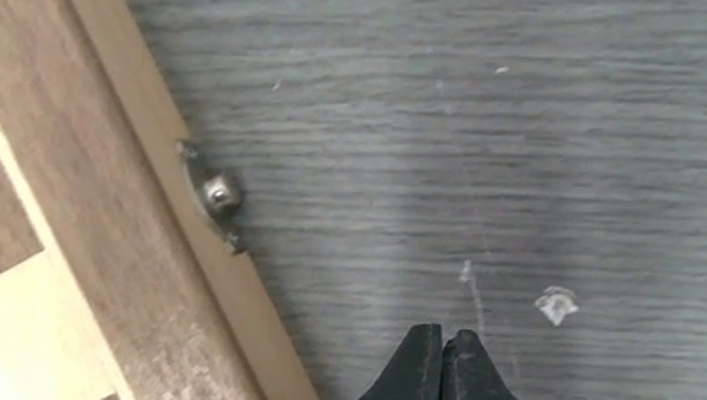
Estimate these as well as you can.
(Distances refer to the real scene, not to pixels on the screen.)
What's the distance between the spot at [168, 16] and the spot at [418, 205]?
6.8 cm
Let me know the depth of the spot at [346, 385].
16.4 cm
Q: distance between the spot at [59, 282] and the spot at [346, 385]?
6.1 cm
